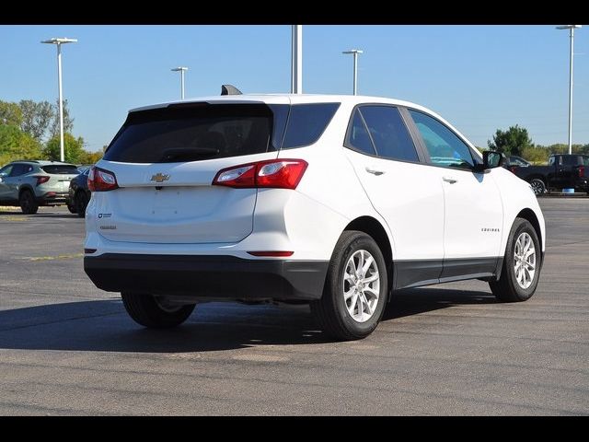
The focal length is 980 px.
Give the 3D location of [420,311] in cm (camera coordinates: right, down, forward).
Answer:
(111, 80, 869)

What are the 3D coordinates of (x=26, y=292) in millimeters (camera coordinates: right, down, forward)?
(-2822, 750, 10344)

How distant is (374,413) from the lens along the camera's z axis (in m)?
4.95

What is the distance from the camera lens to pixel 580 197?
41.0 m

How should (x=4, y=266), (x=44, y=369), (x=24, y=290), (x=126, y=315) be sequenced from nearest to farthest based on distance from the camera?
1. (x=44, y=369)
2. (x=126, y=315)
3. (x=24, y=290)
4. (x=4, y=266)

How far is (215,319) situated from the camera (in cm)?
848

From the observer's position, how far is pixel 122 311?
9.00 metres

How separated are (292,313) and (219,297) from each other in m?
2.05

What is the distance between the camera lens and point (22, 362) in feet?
21.4

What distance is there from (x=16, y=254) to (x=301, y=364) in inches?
391

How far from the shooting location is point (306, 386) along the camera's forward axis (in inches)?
222

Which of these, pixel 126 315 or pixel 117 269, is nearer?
pixel 117 269

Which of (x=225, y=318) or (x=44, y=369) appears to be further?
(x=225, y=318)

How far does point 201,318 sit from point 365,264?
1.98 meters

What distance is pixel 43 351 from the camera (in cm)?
696

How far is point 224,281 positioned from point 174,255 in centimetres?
43

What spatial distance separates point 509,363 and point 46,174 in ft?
86.0

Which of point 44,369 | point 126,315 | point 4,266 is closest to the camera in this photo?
point 44,369

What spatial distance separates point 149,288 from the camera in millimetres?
6891

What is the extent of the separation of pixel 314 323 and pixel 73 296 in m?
3.03

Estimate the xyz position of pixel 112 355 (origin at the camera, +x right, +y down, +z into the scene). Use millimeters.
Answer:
(-1246, 924, 6738)

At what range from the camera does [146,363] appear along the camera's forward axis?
6453 millimetres

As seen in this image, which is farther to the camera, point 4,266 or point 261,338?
point 4,266
